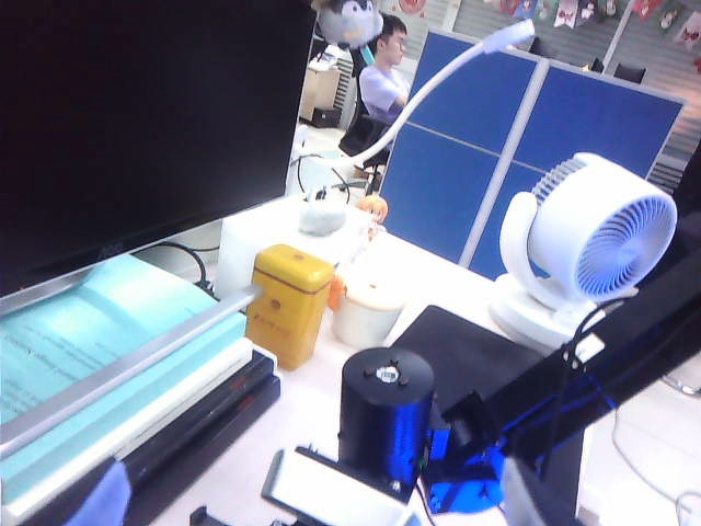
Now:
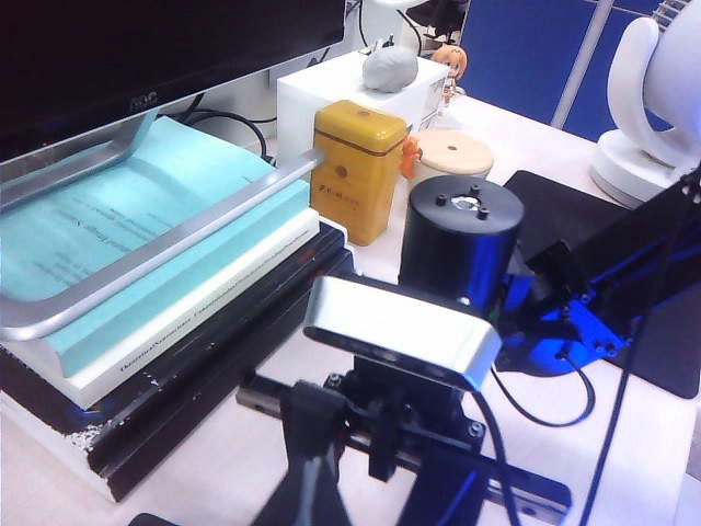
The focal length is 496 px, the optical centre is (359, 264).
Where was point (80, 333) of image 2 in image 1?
[26, 460]
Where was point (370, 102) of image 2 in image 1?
[304, 244]
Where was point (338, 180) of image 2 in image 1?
[272, 311]
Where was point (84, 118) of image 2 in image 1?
[58, 265]
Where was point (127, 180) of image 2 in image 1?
[77, 309]
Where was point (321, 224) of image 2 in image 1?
[254, 352]
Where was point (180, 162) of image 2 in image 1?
[128, 293]
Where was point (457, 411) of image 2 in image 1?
out of view
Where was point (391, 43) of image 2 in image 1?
[324, 191]
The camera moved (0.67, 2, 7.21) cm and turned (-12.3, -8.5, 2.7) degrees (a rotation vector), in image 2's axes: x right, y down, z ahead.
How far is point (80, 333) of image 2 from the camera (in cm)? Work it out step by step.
In image 1: (26, 460)
Lens distortion: small
Without the rotation = (26, 460) rotated by (12.3, 8.5, -2.7) degrees = (145, 346)
Shift in x = 145 - 80 = 65 px
Pixels from centre = 145 - 359 = -214 px
Depth = (focal length * move right - pixels from centre * move ahead) / shift = (496 * 0.67 - (-214) * 7.21) / 65 = (332.32 - (-1542.94)) / 65 = 1875.26 / 65 = 28.9 cm
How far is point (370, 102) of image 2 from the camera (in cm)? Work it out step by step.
In image 1: (304, 244)
Lens distortion: small
Without the rotation = (304, 244) rotated by (12.3, 8.5, -2.7) degrees = (374, 136)
Shift in y = 136 - 102 = 34 px
Pixels from centre = 136 - 264 = -128 px
Depth = (focal length * move down - pixels from centre * move ahead) / shift = (496 * 2 - (-128) * 7.21) / 34 = (992 - (-922.88)) / 34 = 1914.88 / 34 = 56.3 cm
